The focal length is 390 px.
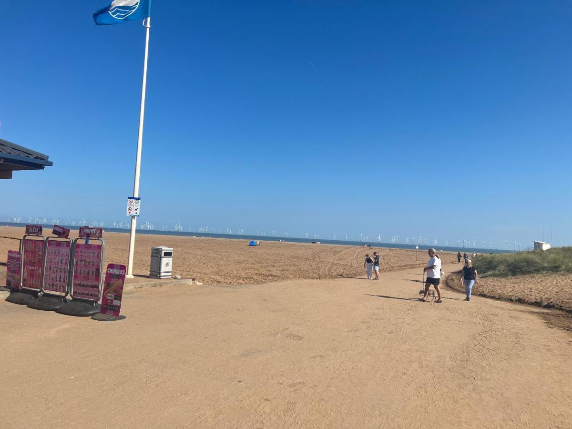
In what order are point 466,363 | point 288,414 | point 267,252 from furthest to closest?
point 267,252 > point 466,363 > point 288,414

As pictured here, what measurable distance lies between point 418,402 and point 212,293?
862 centimetres

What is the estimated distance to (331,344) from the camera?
23.3ft

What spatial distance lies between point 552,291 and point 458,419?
614 inches

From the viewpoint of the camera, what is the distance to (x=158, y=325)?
25.6ft

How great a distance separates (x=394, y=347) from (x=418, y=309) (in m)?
4.83

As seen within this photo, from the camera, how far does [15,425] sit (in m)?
3.68

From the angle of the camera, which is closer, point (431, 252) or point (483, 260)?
point (431, 252)

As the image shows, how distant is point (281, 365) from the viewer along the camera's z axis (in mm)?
5738

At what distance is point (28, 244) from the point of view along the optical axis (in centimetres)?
948

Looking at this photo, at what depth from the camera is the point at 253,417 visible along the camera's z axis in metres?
4.07

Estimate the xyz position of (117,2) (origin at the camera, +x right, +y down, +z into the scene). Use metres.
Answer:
(-6.11, -7.73, 14.34)

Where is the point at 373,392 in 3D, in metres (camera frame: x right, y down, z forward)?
(1.10, 2.22, 4.92)

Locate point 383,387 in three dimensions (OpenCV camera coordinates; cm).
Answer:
(126, 223, 510)

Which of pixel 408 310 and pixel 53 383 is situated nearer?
pixel 53 383

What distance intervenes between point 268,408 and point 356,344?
3232 millimetres

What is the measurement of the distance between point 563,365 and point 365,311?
16.0ft

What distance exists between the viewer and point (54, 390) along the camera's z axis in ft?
14.8

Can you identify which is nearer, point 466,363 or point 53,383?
point 53,383

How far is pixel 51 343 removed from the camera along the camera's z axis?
6242mm

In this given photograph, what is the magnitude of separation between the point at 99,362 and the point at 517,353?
7.00m

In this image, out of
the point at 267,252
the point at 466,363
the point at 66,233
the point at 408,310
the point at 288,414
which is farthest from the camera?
the point at 267,252

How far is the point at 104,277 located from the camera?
13.5 meters
